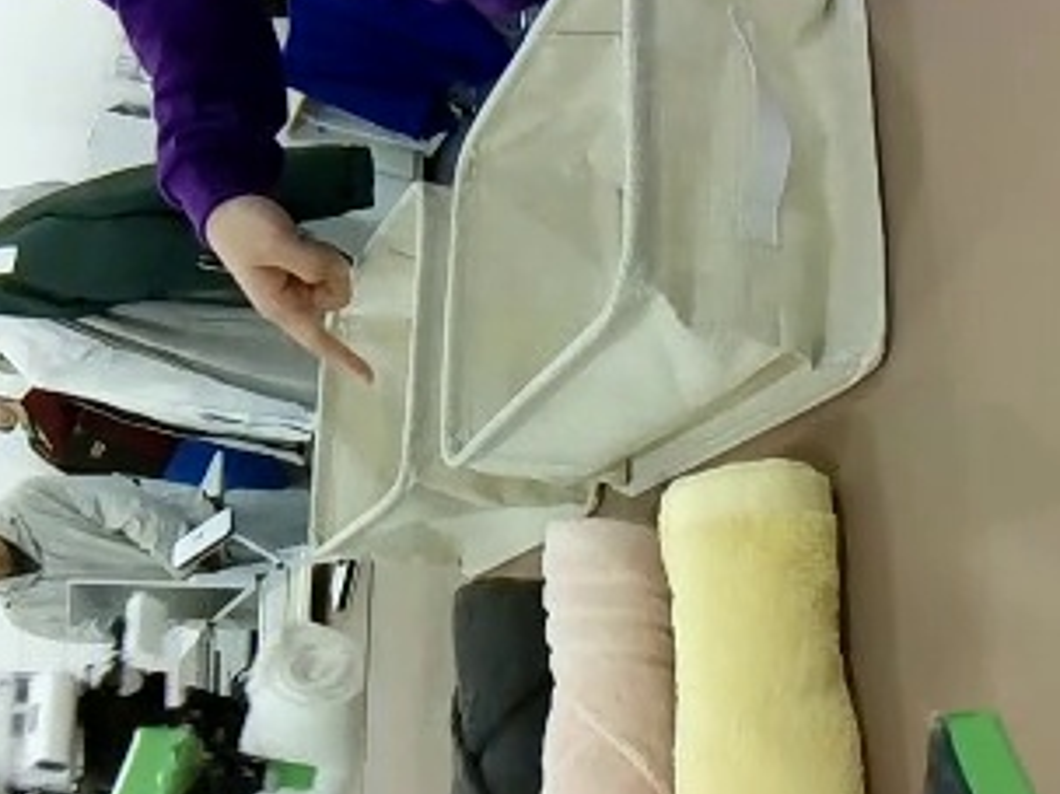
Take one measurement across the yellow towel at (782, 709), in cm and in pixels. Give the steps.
True size ≈ 7.5 cm
Opposite edges: (676, 713), (851, 707)
Apparent size = √((851 - 676)² + (713 - 707)²) = 175 px
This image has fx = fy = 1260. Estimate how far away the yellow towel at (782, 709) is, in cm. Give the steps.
Distance from the camera = focal length × true size / apparent size = 1260 × 7.5 / 175 = 54.0 cm
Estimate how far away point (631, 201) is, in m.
0.509
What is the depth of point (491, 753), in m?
0.769
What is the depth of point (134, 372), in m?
2.207
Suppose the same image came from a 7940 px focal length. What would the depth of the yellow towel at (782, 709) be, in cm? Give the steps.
Distance from the camera = focal length × true size / apparent size = 7940 × 7.5 / 175 = 340.3 cm
